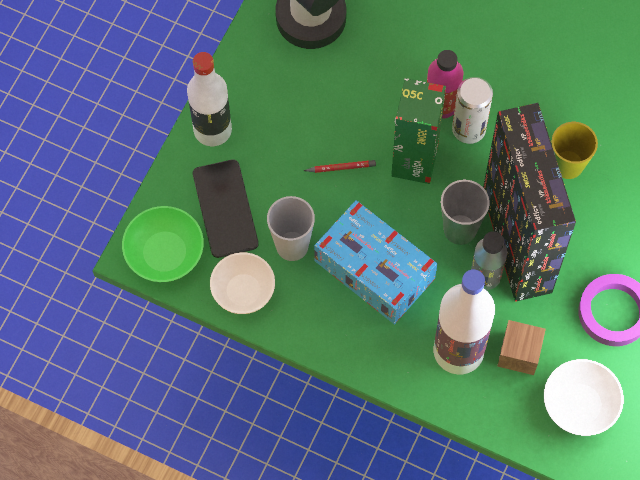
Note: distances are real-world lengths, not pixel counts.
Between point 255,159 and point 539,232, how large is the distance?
1.775ft

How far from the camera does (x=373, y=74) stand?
112.94 inches

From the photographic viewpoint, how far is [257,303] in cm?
271.9

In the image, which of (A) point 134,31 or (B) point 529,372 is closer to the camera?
(B) point 529,372

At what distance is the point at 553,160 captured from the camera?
2498 millimetres

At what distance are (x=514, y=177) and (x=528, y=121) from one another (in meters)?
0.081

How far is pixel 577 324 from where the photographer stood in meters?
2.713

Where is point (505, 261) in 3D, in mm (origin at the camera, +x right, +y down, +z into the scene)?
(274, 32, 2669)

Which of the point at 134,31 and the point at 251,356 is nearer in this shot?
the point at 251,356

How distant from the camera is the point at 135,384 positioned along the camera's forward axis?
3.360 meters

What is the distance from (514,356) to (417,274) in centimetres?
18.7

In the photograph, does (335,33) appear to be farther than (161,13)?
No

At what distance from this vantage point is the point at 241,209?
2776mm

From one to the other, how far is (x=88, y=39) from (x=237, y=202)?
974 millimetres

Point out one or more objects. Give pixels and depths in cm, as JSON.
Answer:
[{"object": "phone", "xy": [225, 208], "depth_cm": 277.7}, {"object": "cube", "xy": [521, 347], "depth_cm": 264.2}]

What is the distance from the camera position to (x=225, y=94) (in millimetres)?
2702

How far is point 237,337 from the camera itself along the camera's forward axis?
2.714 metres

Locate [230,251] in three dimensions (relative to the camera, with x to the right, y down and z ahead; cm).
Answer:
(-13.6, 1.7, 275.0)
